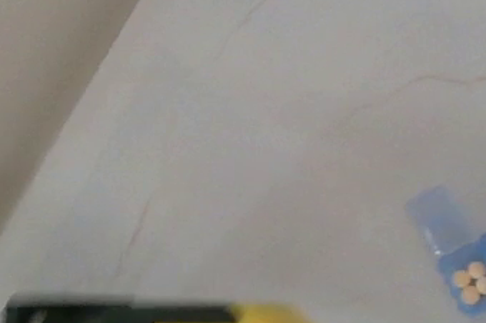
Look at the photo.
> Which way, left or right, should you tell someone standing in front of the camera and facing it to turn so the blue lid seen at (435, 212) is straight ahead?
Left.
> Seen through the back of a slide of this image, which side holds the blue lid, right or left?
Left.
